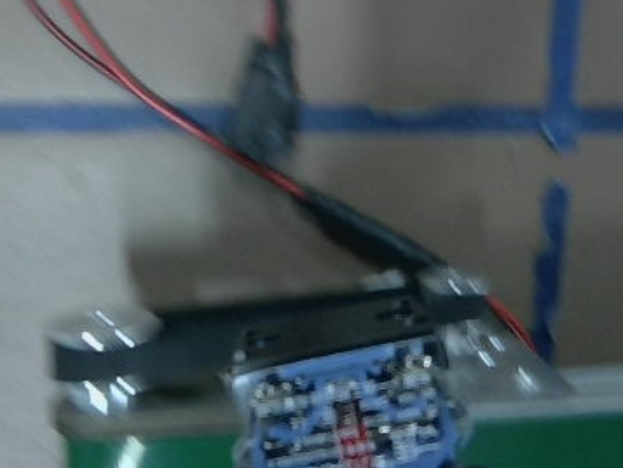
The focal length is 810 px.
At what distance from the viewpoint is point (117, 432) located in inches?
7.96

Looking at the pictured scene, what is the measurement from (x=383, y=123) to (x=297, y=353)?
0.14m

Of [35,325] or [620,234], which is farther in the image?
[620,234]

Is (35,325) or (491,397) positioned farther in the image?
(35,325)

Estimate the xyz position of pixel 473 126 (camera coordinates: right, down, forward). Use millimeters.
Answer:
(54, -36, 270)

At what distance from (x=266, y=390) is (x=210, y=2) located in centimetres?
15.3

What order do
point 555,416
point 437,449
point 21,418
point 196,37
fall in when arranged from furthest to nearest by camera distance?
point 21,418, point 196,37, point 555,416, point 437,449

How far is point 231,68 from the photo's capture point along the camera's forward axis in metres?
0.25

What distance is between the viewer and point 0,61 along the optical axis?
0.25 metres

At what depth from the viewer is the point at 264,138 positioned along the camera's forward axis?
258 millimetres

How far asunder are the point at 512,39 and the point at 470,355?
4.15 inches

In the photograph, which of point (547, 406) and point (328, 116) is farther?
point (328, 116)

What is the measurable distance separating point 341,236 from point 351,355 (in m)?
0.14

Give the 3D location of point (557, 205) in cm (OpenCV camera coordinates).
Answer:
(8.4, -1.0, 27.9)

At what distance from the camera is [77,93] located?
24.9 cm

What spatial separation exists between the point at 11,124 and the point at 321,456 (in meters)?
0.17

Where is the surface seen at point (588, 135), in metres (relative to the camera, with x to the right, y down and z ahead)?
(0.093, -0.033, 0.275)

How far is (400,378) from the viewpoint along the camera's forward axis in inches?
5.22

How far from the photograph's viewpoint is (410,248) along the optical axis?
0.884 feet

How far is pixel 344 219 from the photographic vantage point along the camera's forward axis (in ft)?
0.86

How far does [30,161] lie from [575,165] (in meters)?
0.18

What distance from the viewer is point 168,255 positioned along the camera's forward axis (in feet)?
0.85

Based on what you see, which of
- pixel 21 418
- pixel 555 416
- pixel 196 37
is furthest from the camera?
pixel 21 418
